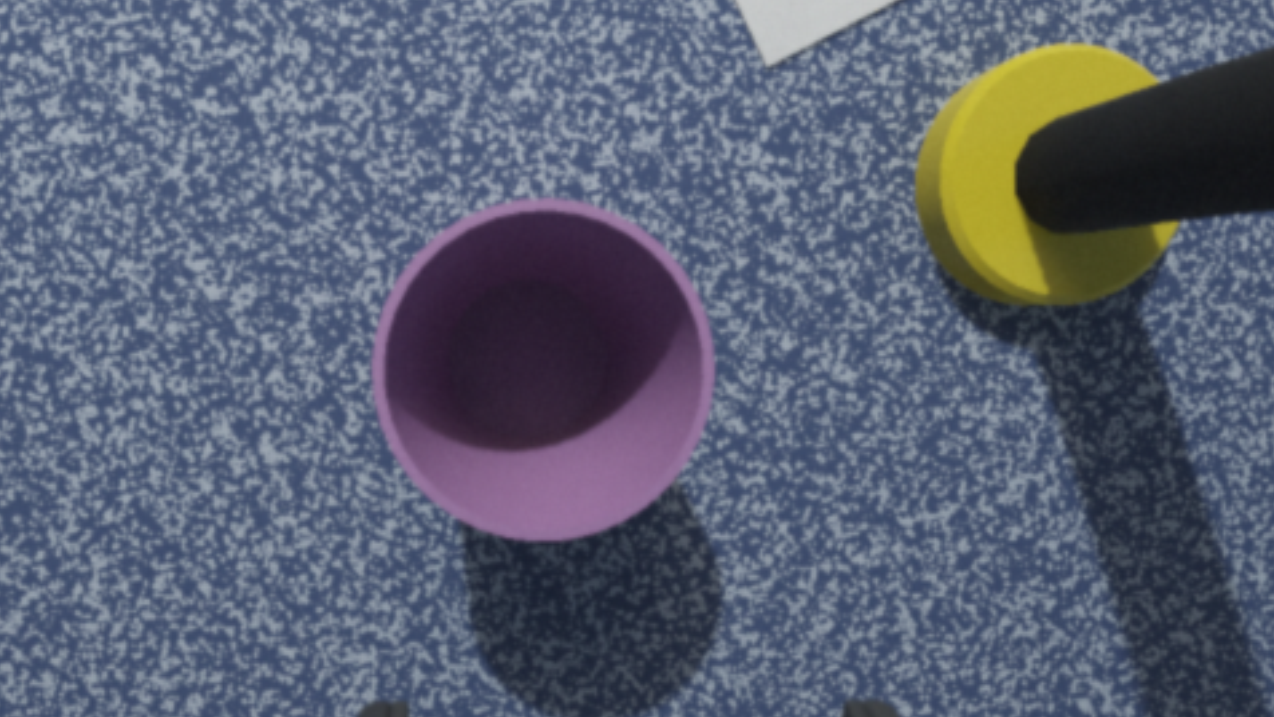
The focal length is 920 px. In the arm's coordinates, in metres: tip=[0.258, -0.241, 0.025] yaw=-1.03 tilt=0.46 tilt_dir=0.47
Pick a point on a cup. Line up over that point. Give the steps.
Cup: at (544, 370)
Where the gripper would land: (562, 536)
Gap right in the image ~ 0.000 m
Gap up in the image ~ 0.039 m
Image right, in the arm's axes = (cos(yaw), sin(yaw)) = (cos(-1.03), sin(-1.03)) = (0.515, -0.857)
Image up, in the arm's axes = (-sin(yaw), cos(yaw)) = (0.857, 0.515)
Move = gap right * image right + gap up * image up = 0.000 * (0.515, -0.857) + 0.039 * (0.857, 0.515) = (0.033, 0.020) m
Goal = tip + move = (0.258, -0.241) + (0.033, 0.020) = (0.291, -0.221) m
Length of the move = sqrt(0.033**2 + 0.020**2) = 0.039 m
Lined up to begin with (within 0.02 m)? 0.039 >= 0.02, so no
